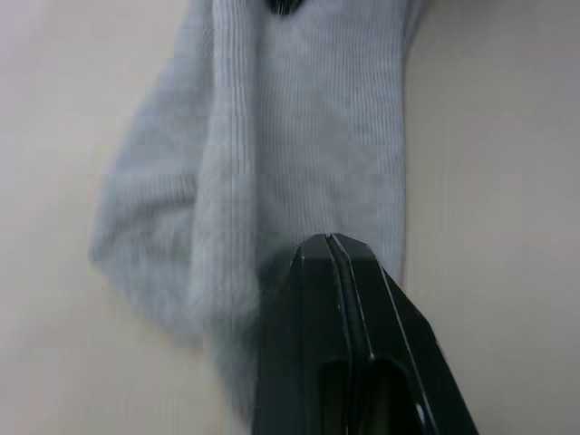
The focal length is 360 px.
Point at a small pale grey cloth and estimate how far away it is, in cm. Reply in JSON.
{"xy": [230, 203], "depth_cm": 8.4}
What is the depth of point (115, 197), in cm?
9.7
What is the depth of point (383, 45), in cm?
11.5
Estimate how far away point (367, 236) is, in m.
0.098
